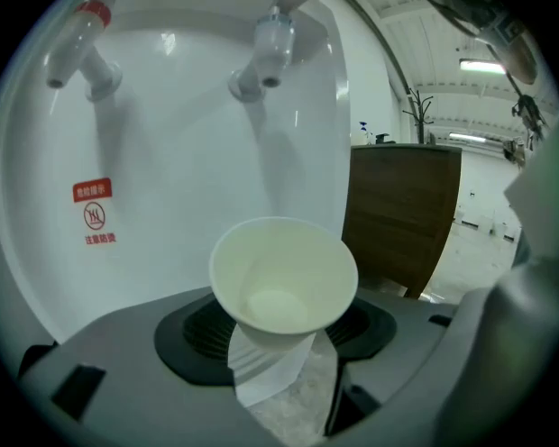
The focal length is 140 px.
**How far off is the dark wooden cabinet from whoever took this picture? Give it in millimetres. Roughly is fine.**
437 millimeters

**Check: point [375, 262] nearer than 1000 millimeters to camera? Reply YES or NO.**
YES

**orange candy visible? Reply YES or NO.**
NO

